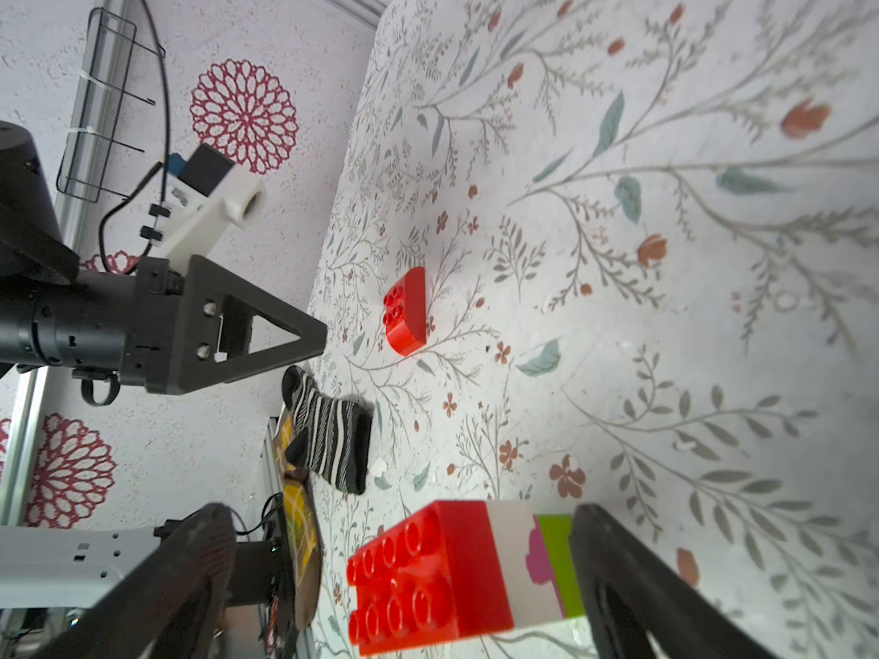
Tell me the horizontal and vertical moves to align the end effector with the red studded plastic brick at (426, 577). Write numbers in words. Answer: Right seven millimetres, then down thirty-one millimetres.
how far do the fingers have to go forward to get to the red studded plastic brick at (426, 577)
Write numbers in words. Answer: Seven millimetres.
